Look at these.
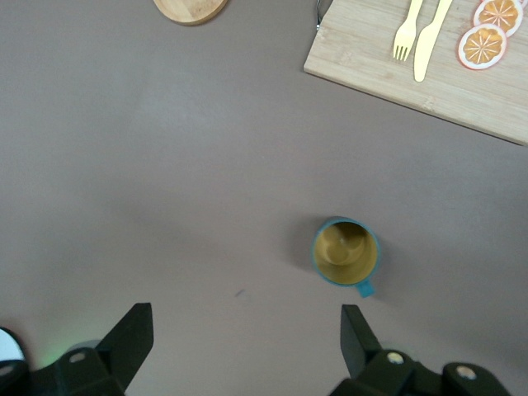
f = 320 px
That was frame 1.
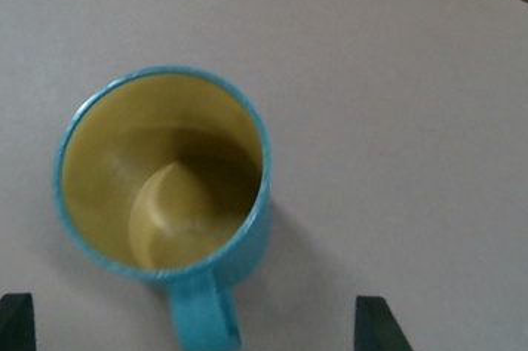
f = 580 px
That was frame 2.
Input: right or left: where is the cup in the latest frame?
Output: left
